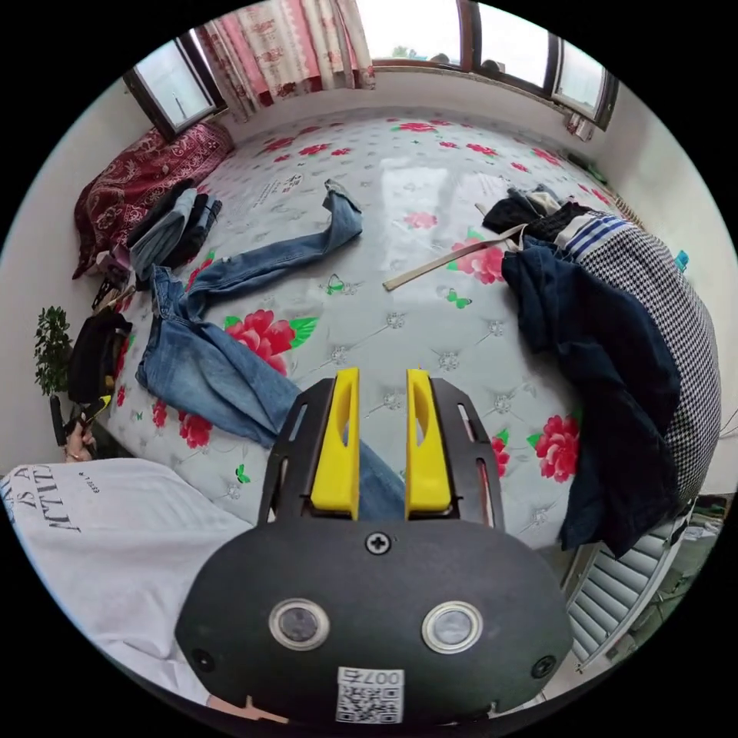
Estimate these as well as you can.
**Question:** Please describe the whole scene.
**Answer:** A gripper with yellow fingers is held over a large bed-like surface covered in a grey sheet with red flowers. Blue jeans are spread out on the left, folded clothes are stacked behind them, and more clothes are piled on the right. Windows with a patterned curtain are at the back, and someone in a white top is partly visible at the lower left.

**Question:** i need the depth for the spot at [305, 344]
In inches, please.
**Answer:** 16.2

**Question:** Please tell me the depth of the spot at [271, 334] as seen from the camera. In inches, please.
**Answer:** 16.8

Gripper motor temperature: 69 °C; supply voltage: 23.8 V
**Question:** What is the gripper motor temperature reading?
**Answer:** The gripper motor temperature is 69 °C.

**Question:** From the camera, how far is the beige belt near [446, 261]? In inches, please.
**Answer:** 16.7

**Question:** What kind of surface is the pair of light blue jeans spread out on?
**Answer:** A shiny floral bed cover

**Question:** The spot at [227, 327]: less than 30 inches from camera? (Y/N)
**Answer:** Y.

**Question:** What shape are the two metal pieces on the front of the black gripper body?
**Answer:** The two metal pieces are round.

